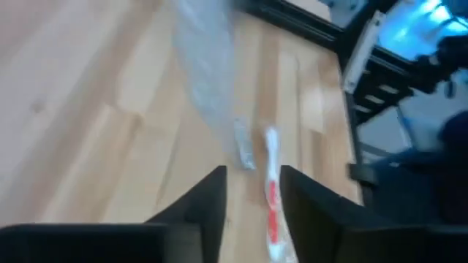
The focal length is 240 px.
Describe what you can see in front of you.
A light wooden surface fills much of the view, with a slim white and red object and a small greyish object lying on it near my dark gripper fingers. A blurry, pale translucent shape hangs in from the top. On the right, past the edge of the surface, it is dark with a bright blue glow in the upper corner.
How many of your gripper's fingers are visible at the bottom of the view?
Two fingers.
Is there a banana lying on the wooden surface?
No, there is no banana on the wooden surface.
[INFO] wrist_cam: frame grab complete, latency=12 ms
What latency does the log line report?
12 ms
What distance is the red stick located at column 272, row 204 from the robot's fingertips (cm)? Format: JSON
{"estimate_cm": 19.5}
